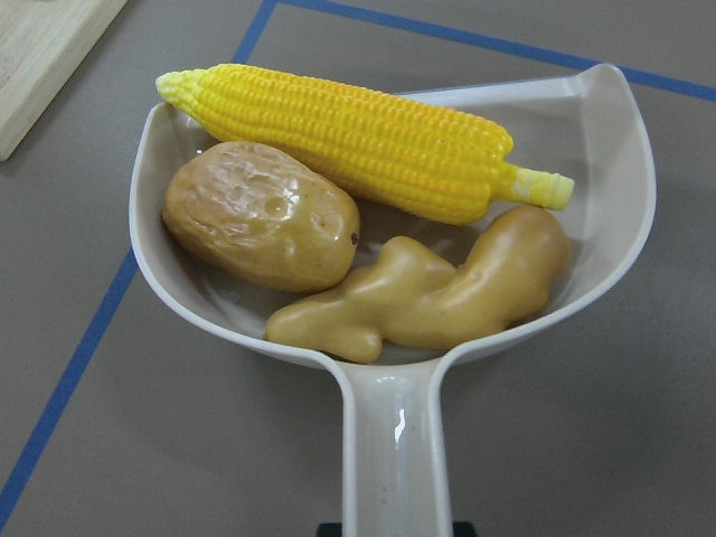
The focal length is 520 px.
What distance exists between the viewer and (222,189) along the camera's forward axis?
217 millimetres

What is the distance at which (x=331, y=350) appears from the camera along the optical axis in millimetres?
219

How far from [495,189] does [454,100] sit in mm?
79

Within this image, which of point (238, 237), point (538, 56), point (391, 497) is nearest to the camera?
point (391, 497)

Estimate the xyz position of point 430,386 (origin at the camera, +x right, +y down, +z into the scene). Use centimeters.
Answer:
(2.3, 3.6, 16.5)

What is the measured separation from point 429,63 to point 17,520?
33.5 cm

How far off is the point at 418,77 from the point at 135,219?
195mm

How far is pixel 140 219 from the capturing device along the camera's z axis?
22.2 cm

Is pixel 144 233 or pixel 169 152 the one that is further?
pixel 169 152

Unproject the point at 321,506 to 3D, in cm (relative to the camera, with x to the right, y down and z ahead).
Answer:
(-1.7, 10.8, 24.0)

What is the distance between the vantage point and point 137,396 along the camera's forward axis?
0.866 ft

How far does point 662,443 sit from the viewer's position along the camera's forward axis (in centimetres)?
24.1

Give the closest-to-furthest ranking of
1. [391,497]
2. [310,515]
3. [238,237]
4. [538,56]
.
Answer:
1. [391,497]
2. [238,237]
3. [310,515]
4. [538,56]

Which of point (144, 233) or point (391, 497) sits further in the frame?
point (144, 233)

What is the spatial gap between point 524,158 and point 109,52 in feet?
0.915

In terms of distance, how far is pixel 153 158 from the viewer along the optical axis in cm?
24.6

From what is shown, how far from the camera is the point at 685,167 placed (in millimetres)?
291

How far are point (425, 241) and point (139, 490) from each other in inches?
7.17

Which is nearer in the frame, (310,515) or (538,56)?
(310,515)

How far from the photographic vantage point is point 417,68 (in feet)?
1.073

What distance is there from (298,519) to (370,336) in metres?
0.095

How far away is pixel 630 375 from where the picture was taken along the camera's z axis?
0.253 m

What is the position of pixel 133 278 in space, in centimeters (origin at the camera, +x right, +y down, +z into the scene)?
(-12.4, 0.4, 28.8)
